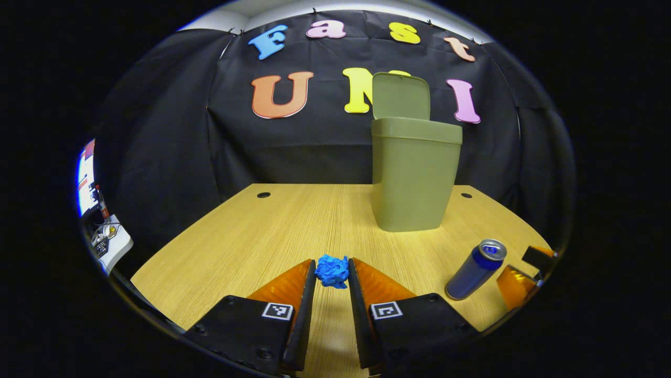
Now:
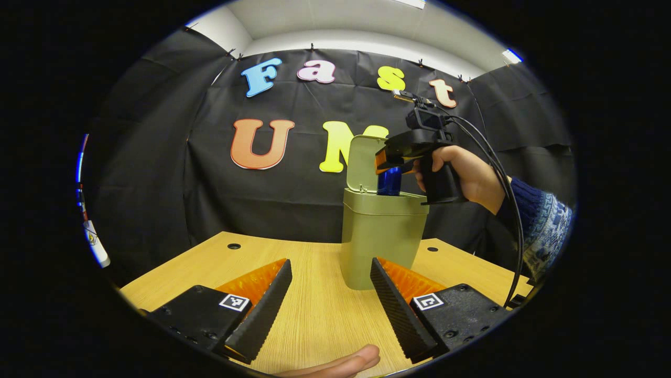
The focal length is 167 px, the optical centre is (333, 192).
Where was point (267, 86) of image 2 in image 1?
[278, 48]
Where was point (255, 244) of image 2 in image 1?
[285, 190]
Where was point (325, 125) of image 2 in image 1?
[344, 71]
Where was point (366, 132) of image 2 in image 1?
[387, 73]
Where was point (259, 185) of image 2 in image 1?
[285, 133]
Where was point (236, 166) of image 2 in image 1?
[260, 118]
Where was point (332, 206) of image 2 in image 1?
[360, 145]
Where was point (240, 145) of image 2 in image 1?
[261, 99]
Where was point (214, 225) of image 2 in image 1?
[244, 178]
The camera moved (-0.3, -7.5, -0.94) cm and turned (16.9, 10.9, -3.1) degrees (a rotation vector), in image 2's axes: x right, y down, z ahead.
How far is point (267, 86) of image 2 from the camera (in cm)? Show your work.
In image 1: (278, 48)
Lens distortion: too large to triangulate
Depth by eye ≈ 72.9 cm
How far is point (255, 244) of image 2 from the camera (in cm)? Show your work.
In image 1: (285, 190)
Lens distortion: too large to triangulate
Depth by eye ≈ 61.3 cm
